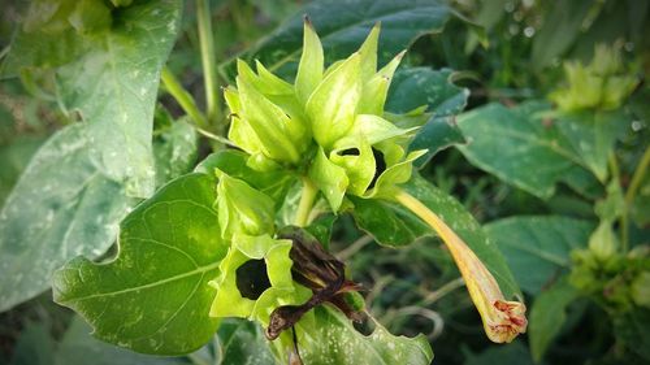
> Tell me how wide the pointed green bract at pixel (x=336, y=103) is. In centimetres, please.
About 0.7 cm
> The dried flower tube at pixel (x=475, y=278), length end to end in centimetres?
About 2.7 cm
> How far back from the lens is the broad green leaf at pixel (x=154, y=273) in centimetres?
About 16.8 cm
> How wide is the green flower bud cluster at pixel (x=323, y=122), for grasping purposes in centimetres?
About 3.3 cm
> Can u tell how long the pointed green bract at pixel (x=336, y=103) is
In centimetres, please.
About 1.6 cm
